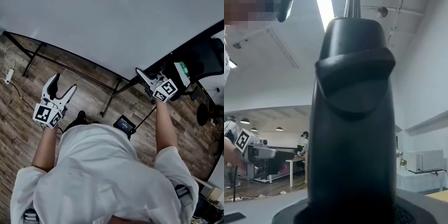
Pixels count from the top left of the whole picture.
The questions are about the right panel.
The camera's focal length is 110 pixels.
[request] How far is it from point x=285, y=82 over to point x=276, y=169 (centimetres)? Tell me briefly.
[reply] Point x=285, y=82 and point x=276, y=169 are 375.9 cm apart.
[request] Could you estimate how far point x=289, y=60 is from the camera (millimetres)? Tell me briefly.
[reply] Looking through the camera, point x=289, y=60 is about 3365 mm away.
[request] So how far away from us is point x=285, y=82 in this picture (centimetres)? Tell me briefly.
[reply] Seen from the camera, point x=285, y=82 lies at a depth of 361.9 cm.
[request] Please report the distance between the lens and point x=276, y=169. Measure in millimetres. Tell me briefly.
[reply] Along the camera's viewing axis, point x=276, y=169 is 344 mm out.
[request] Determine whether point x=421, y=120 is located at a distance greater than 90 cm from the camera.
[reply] yes
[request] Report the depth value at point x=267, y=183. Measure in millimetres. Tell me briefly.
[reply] From where the picture was taken, point x=267, y=183 is about 2805 mm away.
